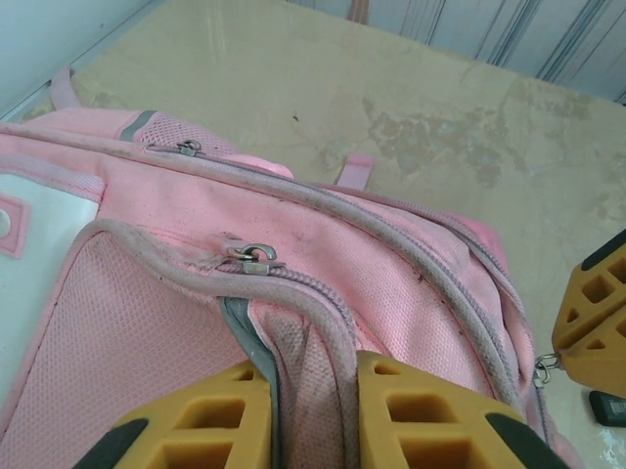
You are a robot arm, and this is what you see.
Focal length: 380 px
Q1. Compare the depth of point x=610, y=396 and the backpack at x=323, y=225. Which is farther?
A) the backpack at x=323, y=225 B) point x=610, y=396
A1. B

Q2. Checking: how far is point x=204, y=67 from my camera right now?
A) 45.6 cm B) 83.1 cm C) 25.0 cm
A2. A

Q3. From where this photo was taken, how far away is point x=494, y=348?
A) 10.7 cm B) 3.0 cm C) 5.7 cm D) 20.1 cm
A3. A

Q4. Distance of point x=185, y=279 from the lens?
A) 6.7 cm B) 10.6 cm
A4. B

Q5. Does point x=254, y=129 sit beyond the 20 cm mark from the camera?
A) Yes B) No
A5. A

Q6. Verify: point x=519, y=284 has smaller depth from the camera than point x=338, y=365.
A) Yes B) No
A6. B

Q7. If you stretched a string from point x=185, y=279 straight to the backpack at x=323, y=225, how long would it be?
A) 23.4 cm B) 4.8 cm C) 2.2 cm D) 10.6 cm
A7. B

Q8. In the actual world, point x=204, y=67 is how far from point x=494, y=348?
A) 22.7 cm B) 45.4 cm
A8. B

